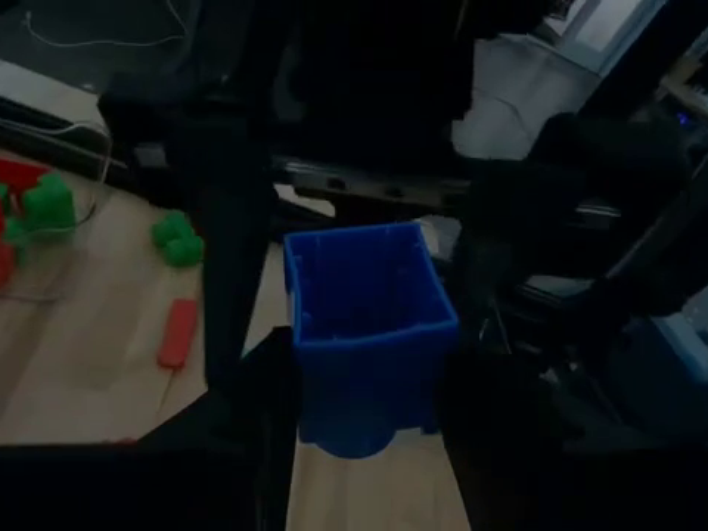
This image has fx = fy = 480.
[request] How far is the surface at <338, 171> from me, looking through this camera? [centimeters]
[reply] The camera sees the surface at <338, 171> at a depth of 16.7 centimeters.
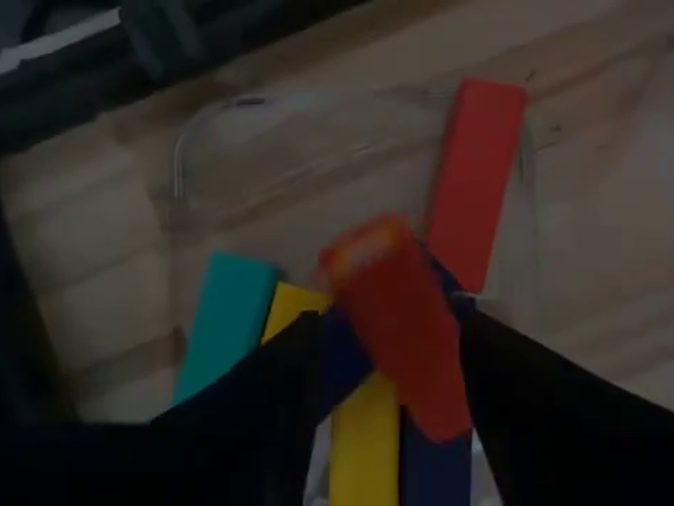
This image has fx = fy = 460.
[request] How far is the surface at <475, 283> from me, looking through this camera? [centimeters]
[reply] The camera sees the surface at <475, 283> at a depth of 15.9 centimeters.
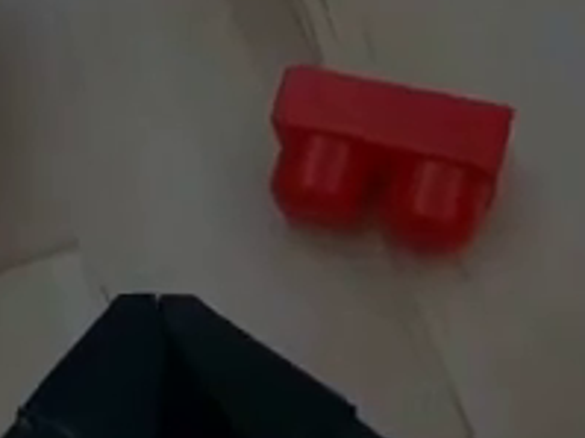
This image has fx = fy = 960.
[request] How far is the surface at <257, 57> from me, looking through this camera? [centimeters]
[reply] The camera sees the surface at <257, 57> at a depth of 32.9 centimeters.
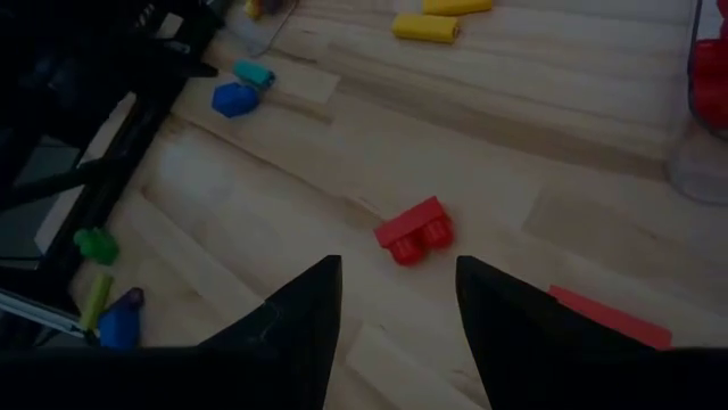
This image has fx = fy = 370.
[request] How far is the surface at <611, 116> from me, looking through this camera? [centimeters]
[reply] The camera sees the surface at <611, 116> at a depth of 30.5 centimeters.
